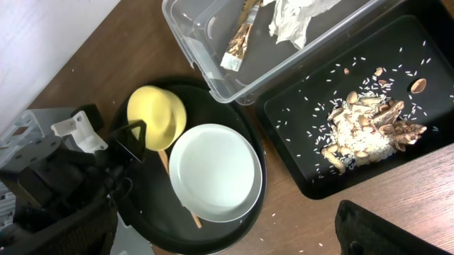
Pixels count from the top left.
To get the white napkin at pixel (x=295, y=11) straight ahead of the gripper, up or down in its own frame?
Up
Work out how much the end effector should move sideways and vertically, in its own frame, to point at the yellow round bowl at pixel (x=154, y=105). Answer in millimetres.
Left by 140 mm; down by 78 mm
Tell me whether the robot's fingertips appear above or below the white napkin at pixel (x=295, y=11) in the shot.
Below
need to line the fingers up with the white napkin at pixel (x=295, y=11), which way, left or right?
Right
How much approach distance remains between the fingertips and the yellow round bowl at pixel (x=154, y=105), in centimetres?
Approximately 35.7 cm
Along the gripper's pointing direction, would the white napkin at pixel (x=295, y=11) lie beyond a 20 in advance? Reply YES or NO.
NO
